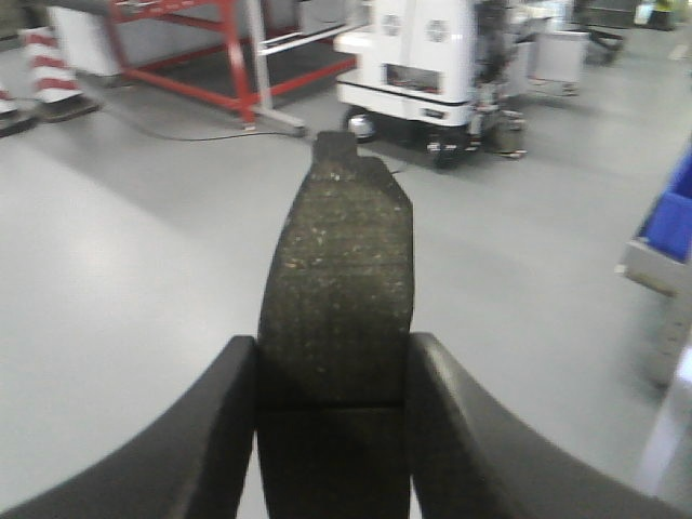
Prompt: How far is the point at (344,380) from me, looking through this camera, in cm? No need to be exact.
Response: about 11 cm

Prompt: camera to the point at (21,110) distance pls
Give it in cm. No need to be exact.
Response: about 316 cm

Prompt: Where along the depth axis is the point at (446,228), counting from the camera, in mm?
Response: about 2066 mm

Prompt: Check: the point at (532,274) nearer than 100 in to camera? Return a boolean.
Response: true

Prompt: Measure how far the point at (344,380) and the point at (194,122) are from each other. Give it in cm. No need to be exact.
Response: about 314 cm

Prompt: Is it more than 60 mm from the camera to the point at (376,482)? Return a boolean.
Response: true

